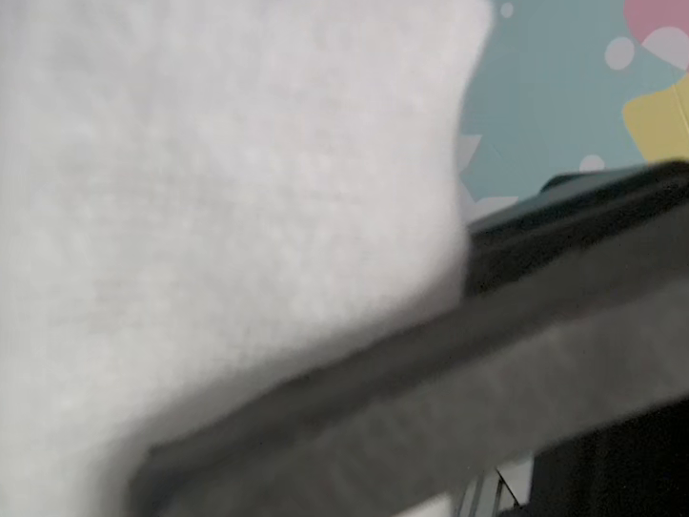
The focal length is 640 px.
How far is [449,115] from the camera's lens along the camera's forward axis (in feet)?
0.18

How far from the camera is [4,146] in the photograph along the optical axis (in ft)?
0.14

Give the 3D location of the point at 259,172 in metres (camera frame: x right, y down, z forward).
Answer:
(-0.006, -0.005, 0.047)

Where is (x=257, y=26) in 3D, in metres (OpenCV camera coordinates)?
(-0.006, -0.014, 0.047)

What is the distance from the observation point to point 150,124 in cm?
4.4

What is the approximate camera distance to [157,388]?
4.6 cm

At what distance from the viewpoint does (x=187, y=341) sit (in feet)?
0.15

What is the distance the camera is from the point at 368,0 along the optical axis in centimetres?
5.0

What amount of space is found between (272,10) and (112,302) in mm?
22

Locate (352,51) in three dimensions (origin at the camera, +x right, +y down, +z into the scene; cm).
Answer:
(0.1, -1.4, 5.0)

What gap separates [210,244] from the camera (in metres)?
0.05

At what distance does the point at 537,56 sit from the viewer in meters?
0.56

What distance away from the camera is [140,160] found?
1.75 inches
